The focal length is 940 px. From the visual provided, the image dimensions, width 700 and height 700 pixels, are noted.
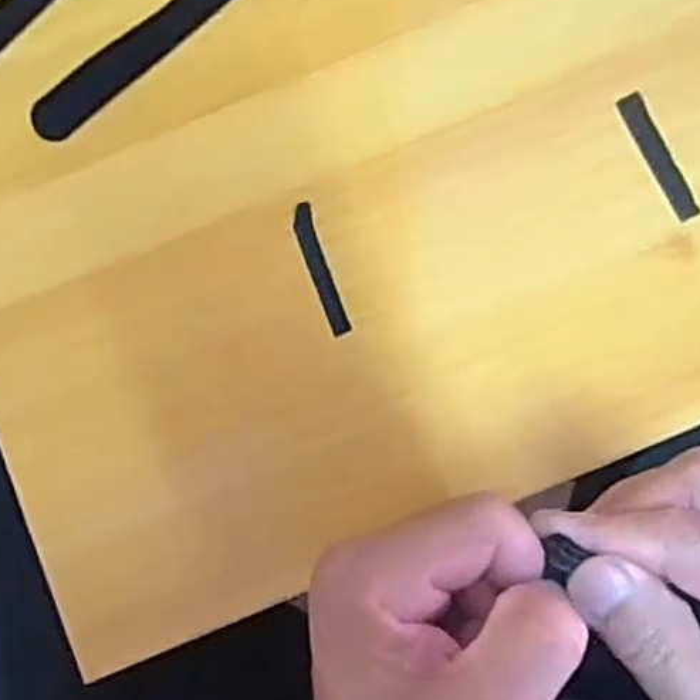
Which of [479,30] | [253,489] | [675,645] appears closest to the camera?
[675,645]

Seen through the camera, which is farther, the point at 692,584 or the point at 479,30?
the point at 479,30

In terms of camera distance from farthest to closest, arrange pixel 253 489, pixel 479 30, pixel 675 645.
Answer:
1. pixel 479 30
2. pixel 253 489
3. pixel 675 645

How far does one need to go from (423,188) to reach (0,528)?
0.769ft

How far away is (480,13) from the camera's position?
1.448 feet

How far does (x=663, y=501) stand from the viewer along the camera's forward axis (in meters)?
0.266

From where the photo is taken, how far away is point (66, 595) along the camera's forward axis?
392 millimetres

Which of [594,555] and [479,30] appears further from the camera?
[479,30]

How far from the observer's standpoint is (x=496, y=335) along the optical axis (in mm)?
403

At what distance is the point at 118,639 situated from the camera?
0.386 meters

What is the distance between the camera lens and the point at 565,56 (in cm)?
43.3

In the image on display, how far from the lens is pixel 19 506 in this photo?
406 mm

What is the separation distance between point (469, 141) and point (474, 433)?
0.429 ft

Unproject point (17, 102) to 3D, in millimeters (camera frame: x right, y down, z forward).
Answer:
(-148, -108, 445)

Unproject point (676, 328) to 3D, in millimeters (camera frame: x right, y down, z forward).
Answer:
(140, -8, 400)

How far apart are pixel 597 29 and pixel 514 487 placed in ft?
0.683

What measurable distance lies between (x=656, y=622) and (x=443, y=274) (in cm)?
19.9

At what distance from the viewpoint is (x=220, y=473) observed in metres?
0.397

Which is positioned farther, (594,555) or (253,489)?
(253,489)

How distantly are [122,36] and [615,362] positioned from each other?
26.9 centimetres

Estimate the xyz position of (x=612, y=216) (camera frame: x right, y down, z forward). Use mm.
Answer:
(114, -56, 413)

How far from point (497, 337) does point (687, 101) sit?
134mm

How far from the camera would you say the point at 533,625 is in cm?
24.1
